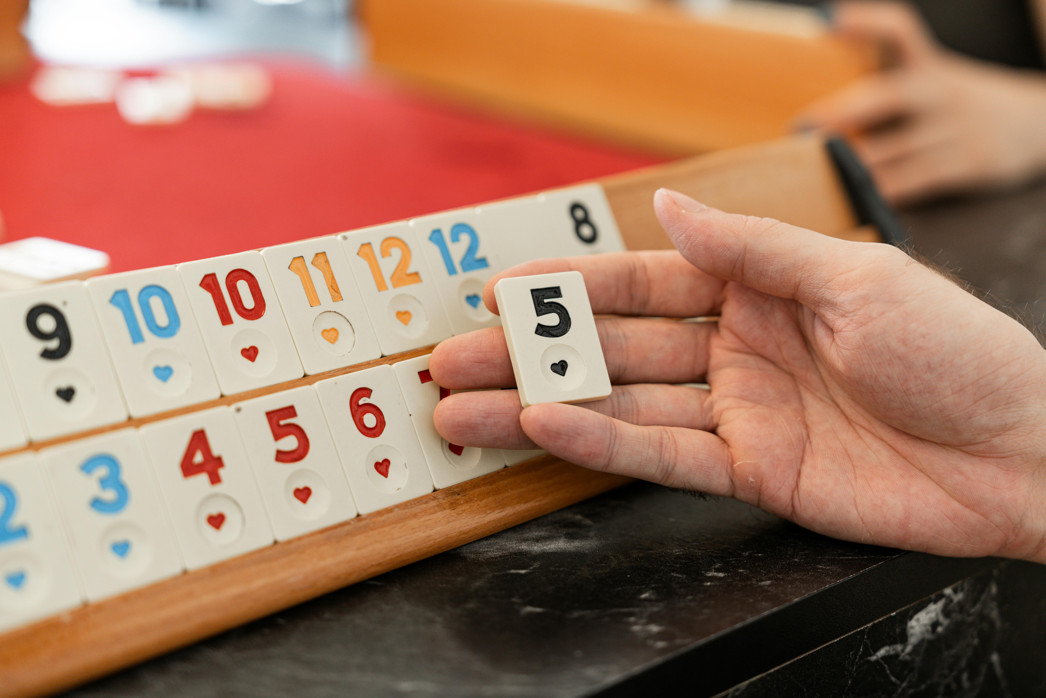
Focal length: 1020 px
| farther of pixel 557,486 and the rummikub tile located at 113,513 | Pixel 557,486. |
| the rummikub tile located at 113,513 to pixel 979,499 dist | 228 mm. |
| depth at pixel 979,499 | 283 mm. |
